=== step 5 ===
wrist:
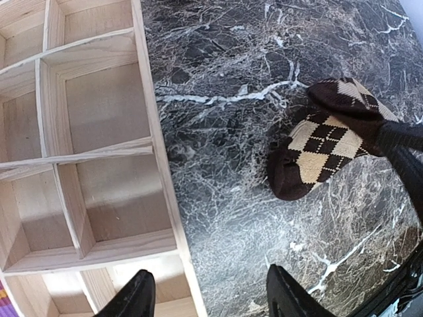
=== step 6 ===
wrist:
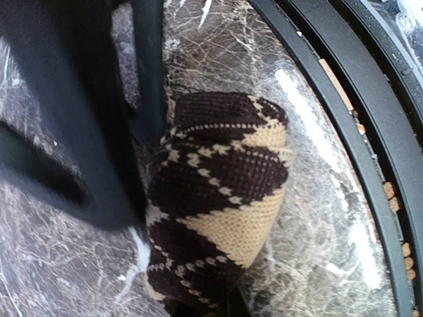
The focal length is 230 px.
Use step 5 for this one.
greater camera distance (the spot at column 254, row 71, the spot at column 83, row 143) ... The spot at column 254, row 71
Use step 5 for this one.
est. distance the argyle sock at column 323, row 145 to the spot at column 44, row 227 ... 0.28 m
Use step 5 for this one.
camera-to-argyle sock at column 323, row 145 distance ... 0.21 m
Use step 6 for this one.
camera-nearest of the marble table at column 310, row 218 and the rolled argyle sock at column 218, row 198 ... The rolled argyle sock
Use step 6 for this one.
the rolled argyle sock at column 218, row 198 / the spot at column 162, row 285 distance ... 0.04 m
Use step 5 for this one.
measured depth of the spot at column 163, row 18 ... 0.19 m
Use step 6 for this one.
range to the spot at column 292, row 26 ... 0.10 m
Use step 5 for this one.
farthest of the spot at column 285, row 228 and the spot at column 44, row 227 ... The spot at column 285, row 228
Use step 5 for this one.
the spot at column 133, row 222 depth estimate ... 0.18 m
